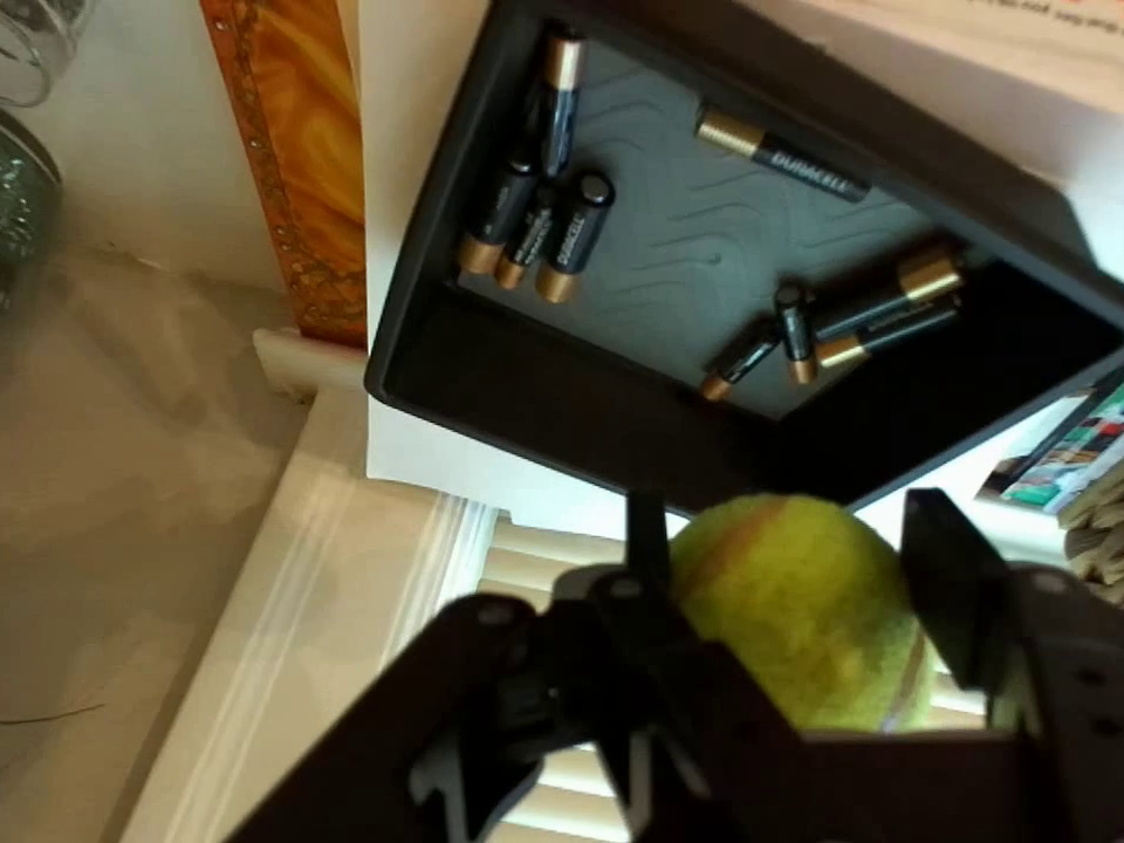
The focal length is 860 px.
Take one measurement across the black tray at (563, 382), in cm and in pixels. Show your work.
Actual size ≈ 17.4 cm
Opposite edges: (435, 158), (1065, 390)
Size in the image = √((1065 − 435)² + (390 − 158)²) = 671 px
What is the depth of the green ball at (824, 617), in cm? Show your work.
Actual size ≈ 5.1 cm
Opposite edges: (711, 509), (923, 713)
Size in the image = √((923 − 711)² + (713 − 509)²) = 294 px
Depth = focal length × actual size ÷ size in the image = 860 × 5.1 ÷ 294 = 14.9 cm
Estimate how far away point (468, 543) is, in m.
0.453
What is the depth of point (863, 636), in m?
0.146
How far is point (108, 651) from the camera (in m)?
0.409
